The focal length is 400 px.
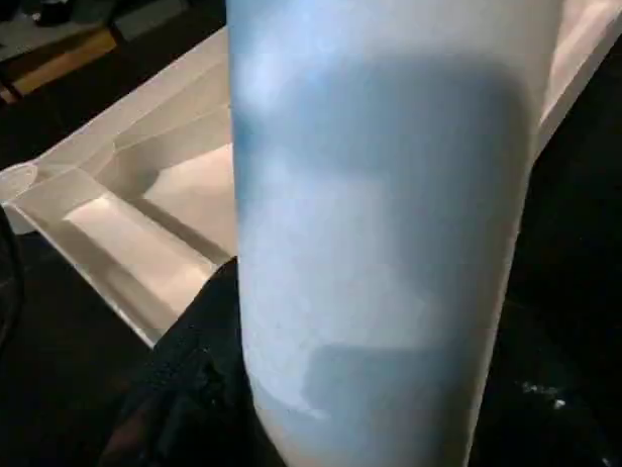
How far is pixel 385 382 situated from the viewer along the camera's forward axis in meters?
0.06

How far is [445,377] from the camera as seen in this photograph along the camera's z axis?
6.1 cm

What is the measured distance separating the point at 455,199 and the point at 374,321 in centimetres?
2.1

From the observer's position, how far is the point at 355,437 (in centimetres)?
6.2

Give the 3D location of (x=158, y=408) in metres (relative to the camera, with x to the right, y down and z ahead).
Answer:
(-0.024, 0.027, 0.061)

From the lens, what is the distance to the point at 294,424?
0.212 ft

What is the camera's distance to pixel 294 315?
60 mm

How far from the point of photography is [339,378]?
60 mm

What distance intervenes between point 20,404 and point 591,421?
0.30 metres

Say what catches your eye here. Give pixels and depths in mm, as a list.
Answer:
- leg (376, 211): 53 mm

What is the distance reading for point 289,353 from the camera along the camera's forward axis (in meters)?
0.06

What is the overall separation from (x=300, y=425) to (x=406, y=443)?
1.7 centimetres

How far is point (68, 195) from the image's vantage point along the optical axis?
0.33 meters

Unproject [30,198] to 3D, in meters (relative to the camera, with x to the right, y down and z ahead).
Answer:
(-0.223, -0.028, 0.316)
